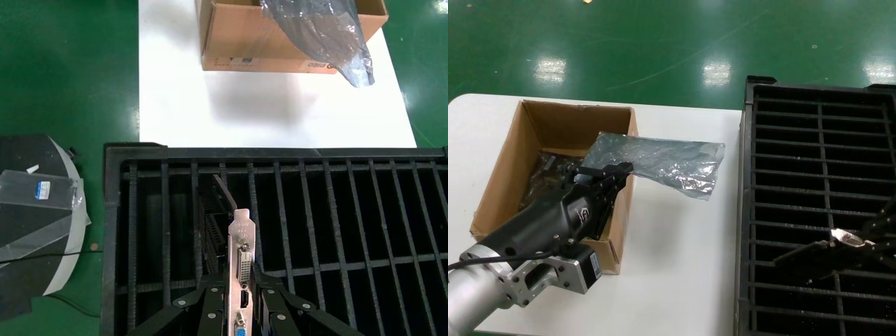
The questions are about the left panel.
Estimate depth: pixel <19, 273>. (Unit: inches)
Around 31.3 in.
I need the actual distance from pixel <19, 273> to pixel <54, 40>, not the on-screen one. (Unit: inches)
Around 39.8 in.
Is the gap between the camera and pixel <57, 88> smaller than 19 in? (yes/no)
No.
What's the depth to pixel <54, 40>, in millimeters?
Around 1234 mm.
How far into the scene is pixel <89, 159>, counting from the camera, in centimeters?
Around 112.4 cm.
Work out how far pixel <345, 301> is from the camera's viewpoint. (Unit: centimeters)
Around 35.8 cm.
